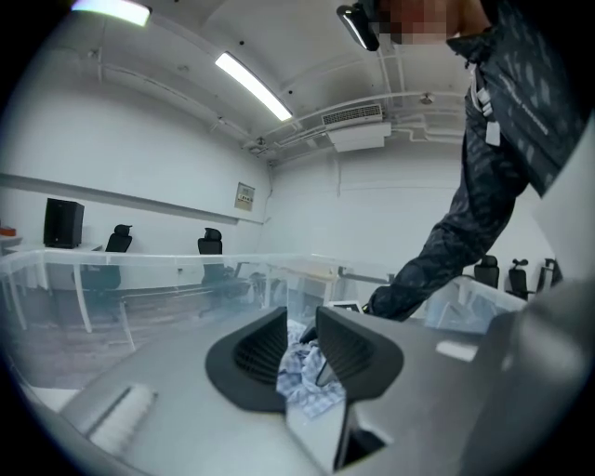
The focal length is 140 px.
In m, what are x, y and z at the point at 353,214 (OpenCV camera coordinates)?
(0.901, -0.394, 2.301)

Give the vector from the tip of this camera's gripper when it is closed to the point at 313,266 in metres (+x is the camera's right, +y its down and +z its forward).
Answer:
(0.035, 0.045, 0.357)

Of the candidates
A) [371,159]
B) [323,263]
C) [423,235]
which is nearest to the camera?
[323,263]

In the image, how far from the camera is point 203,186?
6.808 feet

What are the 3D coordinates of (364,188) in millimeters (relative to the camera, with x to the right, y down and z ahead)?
(1102, -849, 2234)

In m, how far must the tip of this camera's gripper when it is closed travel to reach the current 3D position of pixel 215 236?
2.01

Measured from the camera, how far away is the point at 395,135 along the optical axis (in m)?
1.86

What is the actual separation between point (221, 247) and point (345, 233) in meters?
1.99

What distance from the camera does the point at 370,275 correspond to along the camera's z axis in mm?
385

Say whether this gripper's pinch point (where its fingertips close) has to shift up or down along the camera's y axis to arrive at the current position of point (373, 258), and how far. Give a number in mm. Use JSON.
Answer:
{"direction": "down", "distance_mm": 292}

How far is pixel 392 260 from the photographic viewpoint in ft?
6.30

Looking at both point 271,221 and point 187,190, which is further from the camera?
point 271,221

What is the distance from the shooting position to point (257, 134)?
233.1cm

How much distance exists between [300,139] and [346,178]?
1166 mm

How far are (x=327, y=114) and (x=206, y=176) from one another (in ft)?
7.26

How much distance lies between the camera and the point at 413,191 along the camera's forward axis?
1820 mm

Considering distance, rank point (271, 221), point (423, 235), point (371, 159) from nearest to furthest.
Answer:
point (423, 235) < point (371, 159) < point (271, 221)

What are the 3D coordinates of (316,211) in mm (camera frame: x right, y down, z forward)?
(298, -495, 2653)

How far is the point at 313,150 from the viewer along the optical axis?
8.800 feet

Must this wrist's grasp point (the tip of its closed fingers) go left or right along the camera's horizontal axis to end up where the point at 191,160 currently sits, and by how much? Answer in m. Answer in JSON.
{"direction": "left", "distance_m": 1.831}

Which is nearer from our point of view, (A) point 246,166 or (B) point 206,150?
(B) point 206,150

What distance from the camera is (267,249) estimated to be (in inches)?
124.55

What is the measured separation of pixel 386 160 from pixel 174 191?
3.54 m

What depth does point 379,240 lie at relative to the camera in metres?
2.05

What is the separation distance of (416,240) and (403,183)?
3.055 feet

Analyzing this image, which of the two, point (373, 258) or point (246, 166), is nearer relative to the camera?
point (373, 258)

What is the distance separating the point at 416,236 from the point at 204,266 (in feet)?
8.05
